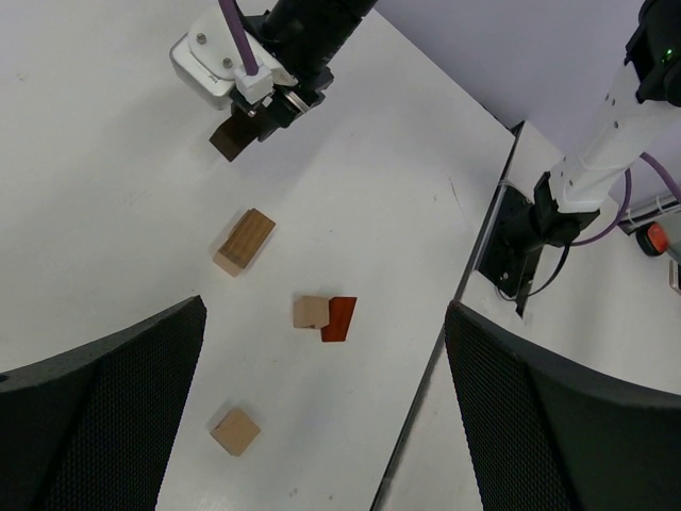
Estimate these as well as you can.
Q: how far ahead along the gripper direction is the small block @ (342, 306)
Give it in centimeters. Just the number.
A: 17.0
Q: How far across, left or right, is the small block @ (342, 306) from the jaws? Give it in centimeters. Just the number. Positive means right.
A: 0.7
